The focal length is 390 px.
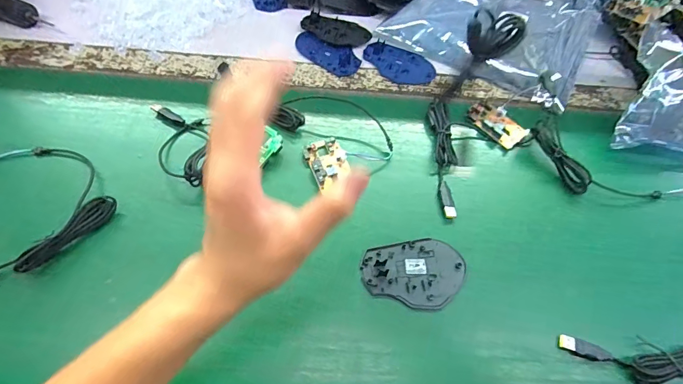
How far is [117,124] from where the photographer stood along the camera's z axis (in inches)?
19.07

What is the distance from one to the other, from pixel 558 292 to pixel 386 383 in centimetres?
20.8

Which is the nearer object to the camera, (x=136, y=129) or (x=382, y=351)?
(x=382, y=351)

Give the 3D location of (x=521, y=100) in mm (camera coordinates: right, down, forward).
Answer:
(262, -134, 563)

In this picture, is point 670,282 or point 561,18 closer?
point 670,282

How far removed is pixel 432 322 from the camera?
38.9 cm

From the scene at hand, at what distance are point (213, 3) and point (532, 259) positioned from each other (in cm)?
59.3

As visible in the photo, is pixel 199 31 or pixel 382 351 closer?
pixel 382 351

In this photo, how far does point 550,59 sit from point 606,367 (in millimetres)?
422

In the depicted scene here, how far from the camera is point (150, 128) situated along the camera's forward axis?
48.2 centimetres

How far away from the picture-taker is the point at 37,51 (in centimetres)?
53.8

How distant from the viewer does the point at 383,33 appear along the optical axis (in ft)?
1.978

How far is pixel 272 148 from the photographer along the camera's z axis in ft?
1.518

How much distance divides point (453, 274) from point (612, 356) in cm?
16.7

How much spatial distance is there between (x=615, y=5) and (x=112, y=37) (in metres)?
0.811

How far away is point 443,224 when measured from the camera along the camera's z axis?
447 mm

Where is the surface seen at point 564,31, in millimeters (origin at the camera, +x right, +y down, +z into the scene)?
(348, -251, 601)

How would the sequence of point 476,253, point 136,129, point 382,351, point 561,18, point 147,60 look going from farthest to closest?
point 561,18 → point 147,60 → point 136,129 → point 476,253 → point 382,351

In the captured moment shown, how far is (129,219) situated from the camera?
43.3 cm

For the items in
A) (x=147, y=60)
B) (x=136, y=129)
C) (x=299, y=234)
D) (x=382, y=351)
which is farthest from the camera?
(x=147, y=60)

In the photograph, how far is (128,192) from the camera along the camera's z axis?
0.448m

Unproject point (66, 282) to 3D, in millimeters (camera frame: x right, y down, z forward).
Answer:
(-290, 96, 407)

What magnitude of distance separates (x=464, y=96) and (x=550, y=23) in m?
0.220
